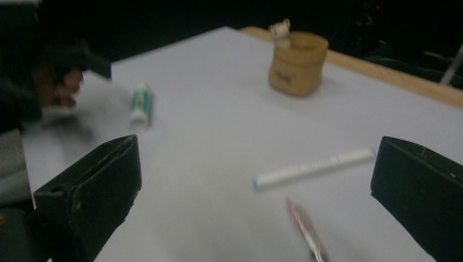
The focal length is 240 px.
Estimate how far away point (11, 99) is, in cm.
21.7
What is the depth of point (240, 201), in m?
0.24
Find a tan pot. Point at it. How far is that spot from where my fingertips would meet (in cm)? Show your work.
Where the fingertips would meet: pixel (250, 144), depth ~ 11.2 cm
Tan pot: pixel (295, 73), depth ~ 35.0 cm
Forward = object depth - fingertip depth = 35.0 - 11.2 = 23.8 cm
Right of the fingertips ~ 8.6 cm
Down from the fingertips ~ -9.1 cm
Total distance = sqrt(forward**2 + right**2 + down**2) = sqrt(23.8**2 + 8.6**2 + (-9.1)**2) = 26.9 cm
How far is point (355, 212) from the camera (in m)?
0.23
